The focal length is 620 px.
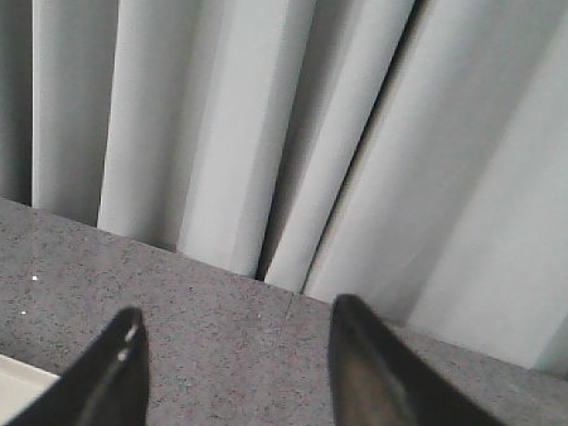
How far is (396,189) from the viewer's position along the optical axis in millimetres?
586

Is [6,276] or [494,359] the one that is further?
[494,359]

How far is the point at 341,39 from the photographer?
1.768ft

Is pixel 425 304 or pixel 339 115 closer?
pixel 339 115

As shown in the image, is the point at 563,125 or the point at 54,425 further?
the point at 563,125

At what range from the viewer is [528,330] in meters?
0.634

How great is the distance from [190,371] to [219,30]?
0.998 ft

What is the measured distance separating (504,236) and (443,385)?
55.6cm

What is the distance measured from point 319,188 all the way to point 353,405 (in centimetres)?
49.7

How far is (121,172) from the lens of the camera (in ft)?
2.091

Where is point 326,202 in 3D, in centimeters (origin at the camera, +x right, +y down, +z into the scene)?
(4.1, -1.1, 60.4)

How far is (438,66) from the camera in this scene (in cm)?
51.6

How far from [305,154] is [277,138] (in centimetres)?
3.6

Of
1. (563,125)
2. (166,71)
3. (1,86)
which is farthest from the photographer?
(1,86)

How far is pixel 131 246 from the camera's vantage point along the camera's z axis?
26.38 inches

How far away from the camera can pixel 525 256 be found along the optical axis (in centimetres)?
60.5

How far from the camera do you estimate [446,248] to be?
0.649 m

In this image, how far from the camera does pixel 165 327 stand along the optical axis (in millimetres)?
584

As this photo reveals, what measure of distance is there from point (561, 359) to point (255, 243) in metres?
0.323

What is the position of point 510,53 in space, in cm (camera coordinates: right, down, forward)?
(18.8, -13.4, 53.2)

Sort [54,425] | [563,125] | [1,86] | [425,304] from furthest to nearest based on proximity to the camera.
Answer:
[425,304] → [1,86] → [563,125] → [54,425]

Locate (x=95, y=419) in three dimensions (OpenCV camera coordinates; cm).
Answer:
(-2.3, 2.5, 7.7)

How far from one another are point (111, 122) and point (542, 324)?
46.0 centimetres
